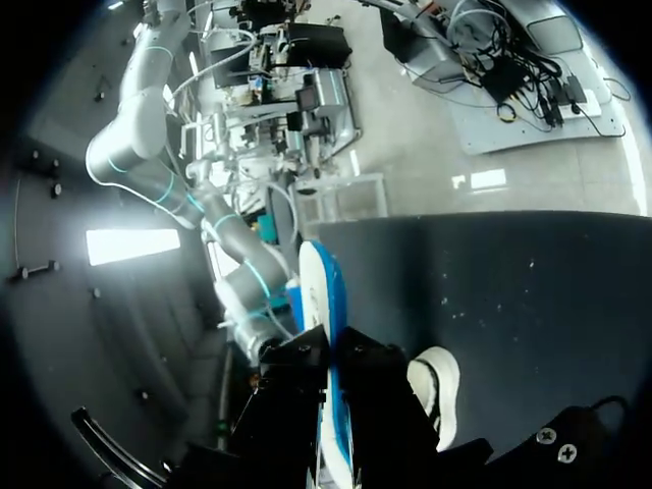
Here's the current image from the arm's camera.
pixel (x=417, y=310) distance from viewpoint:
12.9 inches
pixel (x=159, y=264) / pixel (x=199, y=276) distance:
62.1 inches
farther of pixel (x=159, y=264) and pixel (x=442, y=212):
pixel (x=159, y=264)
